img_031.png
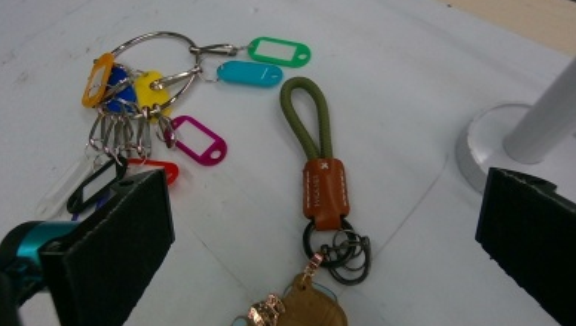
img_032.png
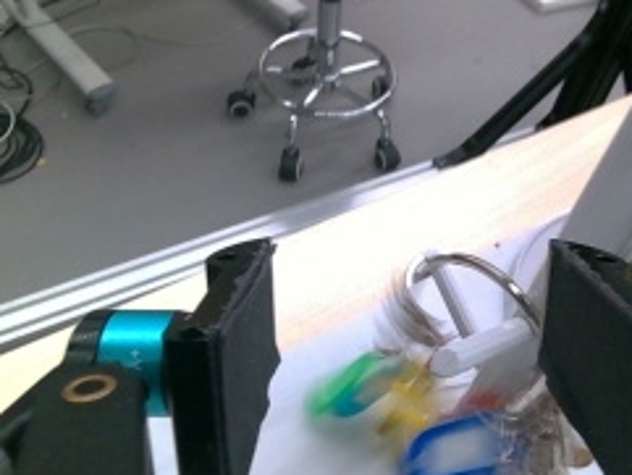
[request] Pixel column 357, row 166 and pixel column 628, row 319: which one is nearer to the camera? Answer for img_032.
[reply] Pixel column 628, row 319 is the nearer one.
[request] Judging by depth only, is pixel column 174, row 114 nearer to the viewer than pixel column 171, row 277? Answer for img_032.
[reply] nope
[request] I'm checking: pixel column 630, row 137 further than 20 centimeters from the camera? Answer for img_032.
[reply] nope
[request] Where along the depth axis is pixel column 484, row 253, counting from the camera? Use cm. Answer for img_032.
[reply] 35.7 centimeters.
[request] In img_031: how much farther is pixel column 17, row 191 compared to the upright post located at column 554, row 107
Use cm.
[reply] Pixel column 17, row 191 is 7.9 centimeters farther back.
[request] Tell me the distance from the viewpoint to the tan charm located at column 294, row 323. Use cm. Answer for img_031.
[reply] Approximately 15.2 centimeters.
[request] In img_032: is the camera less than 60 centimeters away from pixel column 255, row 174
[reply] nope
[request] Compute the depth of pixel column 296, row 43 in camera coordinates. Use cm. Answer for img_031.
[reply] Roughly 23.8 centimeters from the viewpoint.
